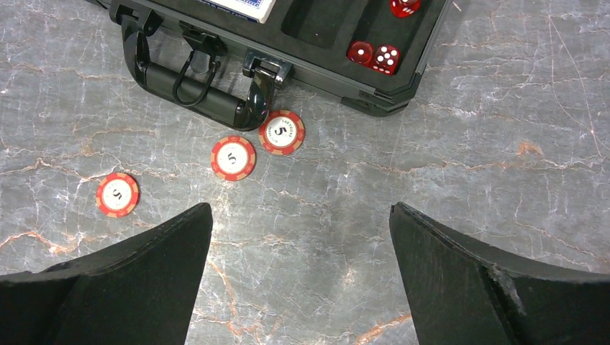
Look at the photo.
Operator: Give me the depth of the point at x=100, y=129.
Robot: The point at x=100, y=129 sits about 11.2 in away.
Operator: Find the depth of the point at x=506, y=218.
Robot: Maybe 9.9 in.
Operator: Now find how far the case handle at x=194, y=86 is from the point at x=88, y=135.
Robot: I get 4.6 in.
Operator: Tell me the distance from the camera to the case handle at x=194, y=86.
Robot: It's 10.1 in away.
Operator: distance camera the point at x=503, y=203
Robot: Depth: 10.0 in.
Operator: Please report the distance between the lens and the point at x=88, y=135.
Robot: Its depth is about 11.2 in.
